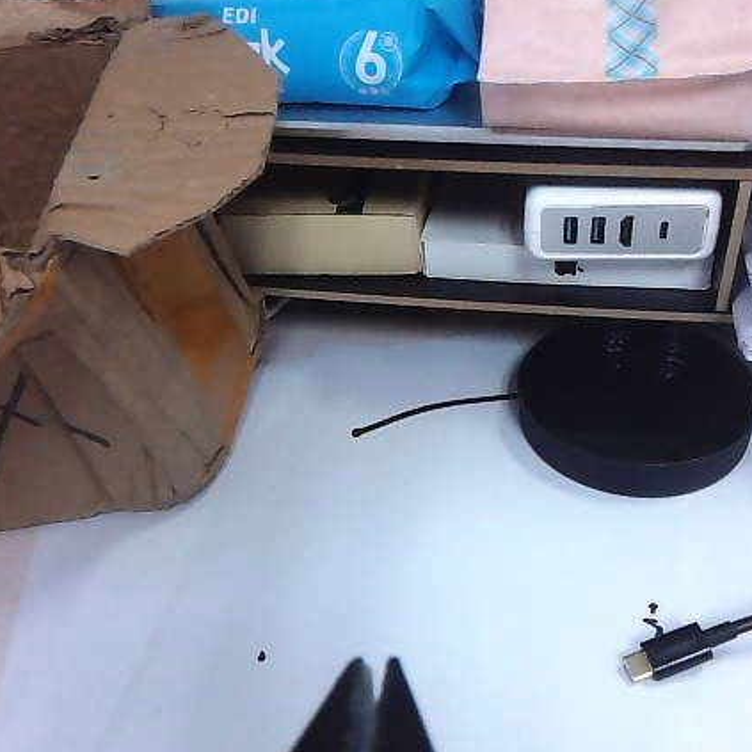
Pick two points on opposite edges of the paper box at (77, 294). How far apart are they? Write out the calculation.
Actual size ~ 18.9 cm
Endpoints: (77, 0), (77, 516)
Apparent size = 516 - 0 = 516 px
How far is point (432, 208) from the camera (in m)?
0.381
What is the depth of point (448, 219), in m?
0.373
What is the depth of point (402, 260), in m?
0.366
